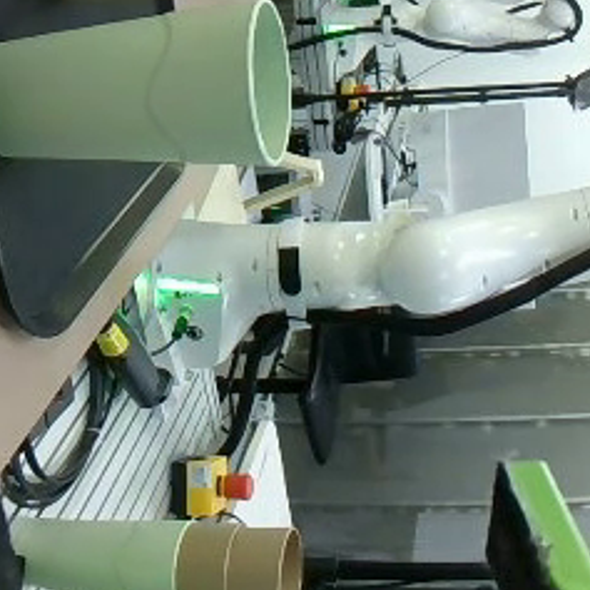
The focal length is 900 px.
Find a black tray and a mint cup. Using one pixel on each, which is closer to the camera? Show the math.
Black tray: at (58, 220), depth ≈ 59.7 cm
Mint cup: at (190, 83), depth ≈ 41.6 cm
Comparison: 41.6 < 59.7
Answer: mint cup
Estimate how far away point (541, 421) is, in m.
4.008
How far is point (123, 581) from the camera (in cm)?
70.3
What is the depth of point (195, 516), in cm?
108.2
